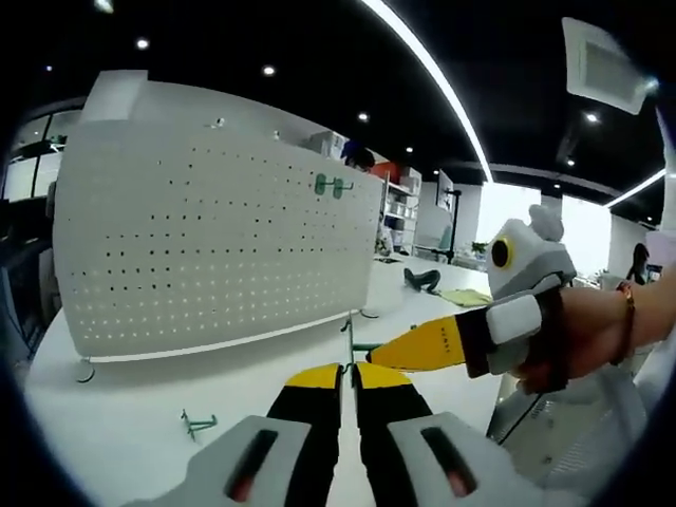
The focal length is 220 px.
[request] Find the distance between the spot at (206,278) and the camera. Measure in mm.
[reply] 313
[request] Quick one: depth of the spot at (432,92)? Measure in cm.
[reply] 228
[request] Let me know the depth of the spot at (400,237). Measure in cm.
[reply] 454
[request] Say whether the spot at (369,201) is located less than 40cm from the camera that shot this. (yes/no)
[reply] No
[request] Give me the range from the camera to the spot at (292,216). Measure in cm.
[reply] 41
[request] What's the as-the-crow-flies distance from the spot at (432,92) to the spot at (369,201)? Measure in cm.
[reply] 299
